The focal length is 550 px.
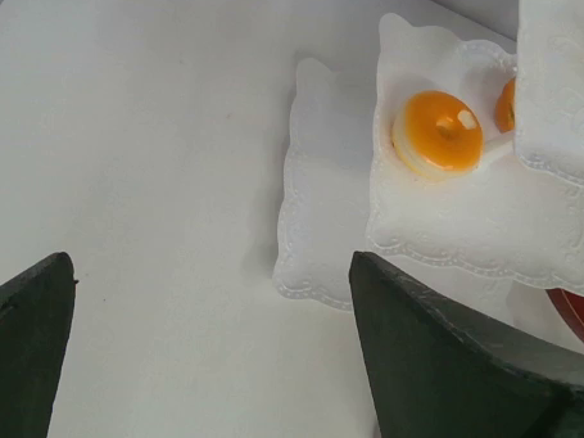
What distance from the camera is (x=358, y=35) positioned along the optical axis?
2.025 ft

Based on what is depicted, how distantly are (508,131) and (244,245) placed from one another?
23.5 cm

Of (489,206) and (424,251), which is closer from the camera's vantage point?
(424,251)

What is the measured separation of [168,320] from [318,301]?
13.3 cm

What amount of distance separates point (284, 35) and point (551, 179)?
292 mm

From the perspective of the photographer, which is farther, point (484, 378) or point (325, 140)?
point (325, 140)

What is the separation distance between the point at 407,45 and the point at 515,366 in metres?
0.40

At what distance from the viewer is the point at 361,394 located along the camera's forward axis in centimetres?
50.8

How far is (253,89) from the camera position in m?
0.55

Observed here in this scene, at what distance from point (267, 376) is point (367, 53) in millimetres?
360

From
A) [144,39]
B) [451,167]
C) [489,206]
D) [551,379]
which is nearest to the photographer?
[551,379]

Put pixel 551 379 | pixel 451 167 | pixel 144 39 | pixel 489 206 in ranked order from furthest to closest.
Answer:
1. pixel 144 39
2. pixel 489 206
3. pixel 451 167
4. pixel 551 379

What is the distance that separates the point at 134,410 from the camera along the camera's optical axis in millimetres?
433

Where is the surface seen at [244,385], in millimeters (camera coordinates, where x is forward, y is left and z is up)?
(472, 42, -141)

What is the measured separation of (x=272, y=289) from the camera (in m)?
0.50

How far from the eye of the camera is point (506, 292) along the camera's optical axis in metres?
0.59

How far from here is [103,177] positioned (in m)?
0.47

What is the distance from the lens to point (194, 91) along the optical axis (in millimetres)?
527

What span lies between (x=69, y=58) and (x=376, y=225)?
321mm

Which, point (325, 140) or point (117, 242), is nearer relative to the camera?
point (117, 242)

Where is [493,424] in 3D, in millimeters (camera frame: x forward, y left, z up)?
(78, -26, -27)

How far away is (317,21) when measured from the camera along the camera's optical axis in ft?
1.98

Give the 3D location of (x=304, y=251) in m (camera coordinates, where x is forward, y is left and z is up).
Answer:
(0.515, -0.010, -0.029)
